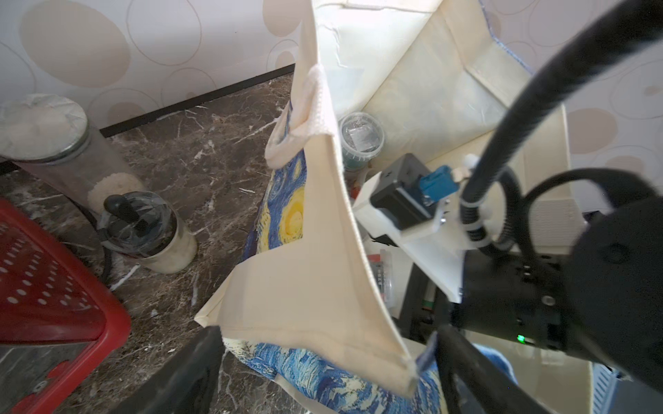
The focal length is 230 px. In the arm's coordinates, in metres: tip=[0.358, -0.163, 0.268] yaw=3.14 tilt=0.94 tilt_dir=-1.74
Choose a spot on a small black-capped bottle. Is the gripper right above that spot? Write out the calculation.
Small black-capped bottle: at (144, 229)
Going straight down, the gripper lands at: (289, 331)
Error right in the picture ≈ -0.156 m
Error up in the picture ≈ 0.087 m
Picture right, in the arm's axes = (cos(yaw), sin(yaw)) = (cos(3.14), sin(3.14)) = (-1.000, 0.002)
Picture up, in the arm's axes = (-sin(yaw), cos(yaw)) = (-0.002, -1.000)
Move = error right × picture right + error up × picture up = -0.156 × (-1.000, 0.002) + 0.087 × (-0.002, -1.000) = (0.156, -0.087) m
Goal = tip + move = (0.358, -0.163) + (0.156, -0.087) = (0.514, -0.250) m
Length of the move = √(0.156² + (-0.087)²) = 0.179 m
Lined up (within 0.02 m)? 0.179 ≥ 0.02, so no
